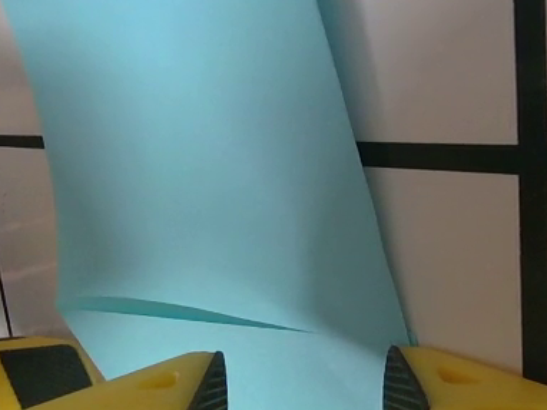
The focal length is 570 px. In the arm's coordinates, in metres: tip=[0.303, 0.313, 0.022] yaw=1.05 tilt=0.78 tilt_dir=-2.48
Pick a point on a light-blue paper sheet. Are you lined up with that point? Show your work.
Light-blue paper sheet: pixel (218, 228)
Going straight down, the gripper lands at: (349, 352)
Offset right in the image ≈ -0.033 m
Offset up in the image ≈ 0.017 m
Image right, in the arm's axes = (cos(yaw), sin(yaw)) = (cos(1.05), sin(1.05)) = (0.498, 0.867)
Image up, in the arm's axes = (-sin(yaw), cos(yaw)) = (-0.867, 0.498)
Move = offset right · image right + offset up · image up = -0.033 · (0.498, 0.867) + 0.017 · (-0.867, 0.498) = (-0.031, -0.020) m
Goal = tip + move = (0.303, 0.313) + (-0.031, -0.020) = (0.272, 0.293) m
Length of the move = √((-0.031)² + (-0.020)²) = 0.037 m
Lined up (within 0.02 m)? 0.037 ≥ 0.02, so no
